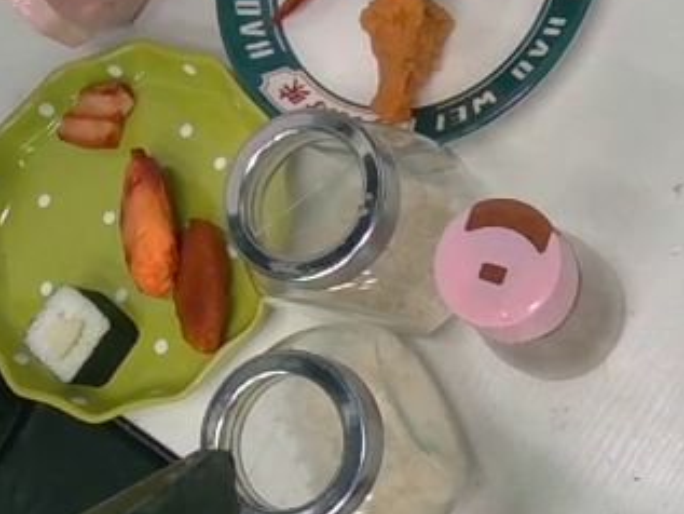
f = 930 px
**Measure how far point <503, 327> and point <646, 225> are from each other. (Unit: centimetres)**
12.8 centimetres

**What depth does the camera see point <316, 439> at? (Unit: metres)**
0.348 metres

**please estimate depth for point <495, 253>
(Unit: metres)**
0.325 metres

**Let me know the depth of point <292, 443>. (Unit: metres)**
0.352 metres

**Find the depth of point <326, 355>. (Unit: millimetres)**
372 millimetres

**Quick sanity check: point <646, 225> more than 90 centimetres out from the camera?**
no

